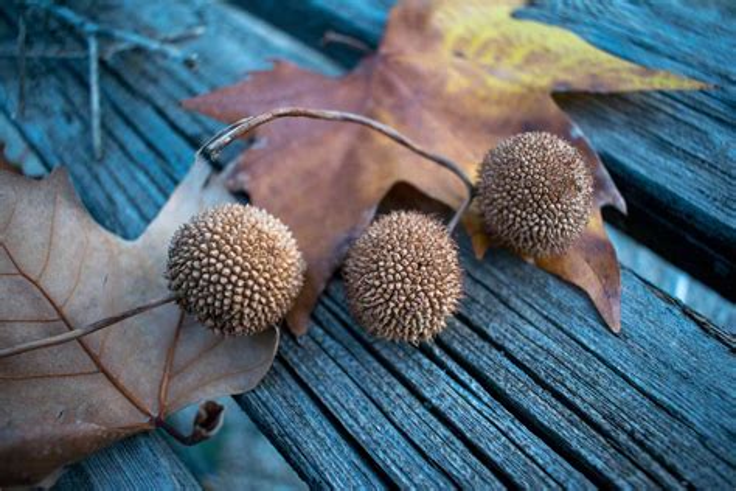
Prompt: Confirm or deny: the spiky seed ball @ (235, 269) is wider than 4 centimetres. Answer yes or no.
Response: No.

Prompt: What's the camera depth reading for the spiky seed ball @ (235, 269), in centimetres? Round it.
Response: Looks like 17 centimetres.

